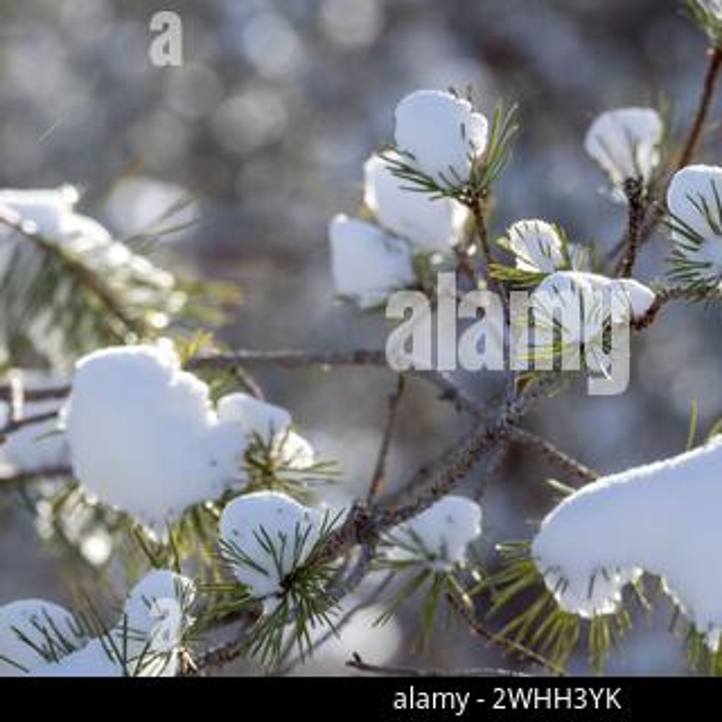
In this picture, how far from the camera is the clump of snow at pixel (x=684, y=535) (mm)? Just the number.
Answer:
1050
